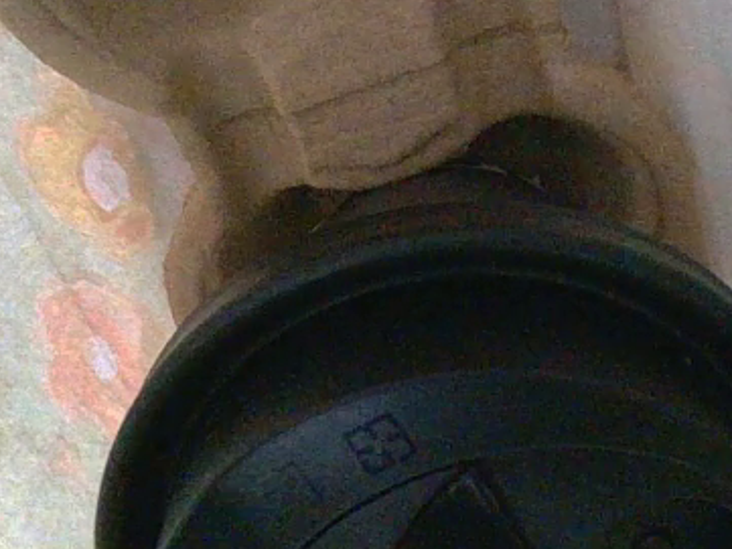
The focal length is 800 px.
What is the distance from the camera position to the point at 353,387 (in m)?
0.071

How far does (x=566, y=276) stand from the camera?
82 millimetres

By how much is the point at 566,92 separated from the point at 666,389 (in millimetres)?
69

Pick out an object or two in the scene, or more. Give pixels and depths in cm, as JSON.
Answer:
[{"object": "round black plastic lid", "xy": [475, 493], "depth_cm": 7.3}]

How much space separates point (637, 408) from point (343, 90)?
0.070m

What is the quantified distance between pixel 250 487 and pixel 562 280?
0.123ft

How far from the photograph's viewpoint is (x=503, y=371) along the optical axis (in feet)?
0.227

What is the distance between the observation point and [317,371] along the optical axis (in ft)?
0.251

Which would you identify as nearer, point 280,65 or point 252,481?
point 252,481

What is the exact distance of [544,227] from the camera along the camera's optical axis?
0.264 ft

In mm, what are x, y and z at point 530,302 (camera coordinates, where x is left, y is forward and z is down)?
(-17, 80, 3)

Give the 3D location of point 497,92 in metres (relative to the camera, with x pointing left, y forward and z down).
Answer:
(-0.021, 0.128, -0.029)

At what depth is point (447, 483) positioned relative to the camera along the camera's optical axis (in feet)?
0.237

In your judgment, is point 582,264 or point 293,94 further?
point 293,94

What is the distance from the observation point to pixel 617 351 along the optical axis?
0.076 metres

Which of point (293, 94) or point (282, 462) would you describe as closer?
point (282, 462)

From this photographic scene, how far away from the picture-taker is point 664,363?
7.8 cm
